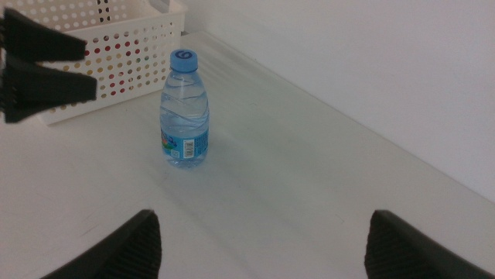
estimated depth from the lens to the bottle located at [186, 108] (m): 0.429
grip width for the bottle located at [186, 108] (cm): 6.0
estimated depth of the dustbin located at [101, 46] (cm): 50.4
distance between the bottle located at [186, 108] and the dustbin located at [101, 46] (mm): 180
